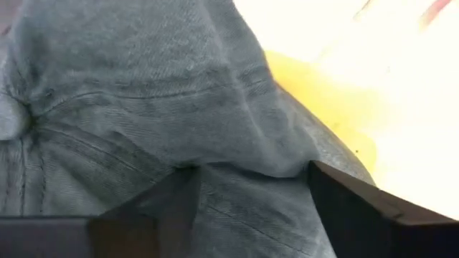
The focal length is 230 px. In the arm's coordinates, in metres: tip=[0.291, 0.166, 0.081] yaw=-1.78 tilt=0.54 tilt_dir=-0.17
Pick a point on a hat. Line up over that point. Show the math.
Hat: at (143, 93)
Spot straight below the gripper: (252, 169)
Error right in the picture ≈ -0.047 m
Error up in the picture ≈ 0.031 m
Picture right, in the arm's axes = (cos(yaw), sin(yaw)) = (cos(-1.78), sin(-1.78)) = (-0.208, -0.978)
Picture up, in the arm's axes = (-sin(yaw), cos(yaw)) = (0.978, -0.208)
Move = error right × picture right + error up × picture up = -0.047 × (-0.208, -0.978) + 0.031 × (0.978, -0.208) = (0.040, 0.040) m
New position = tip + move = (0.291, 0.166) + (0.040, 0.040) = (0.331, 0.206) m
Length of the move = √(0.040² + 0.040²) = 0.057 m
Lined up already (within 0.02 m)? 0.057 ≥ 0.02, so no
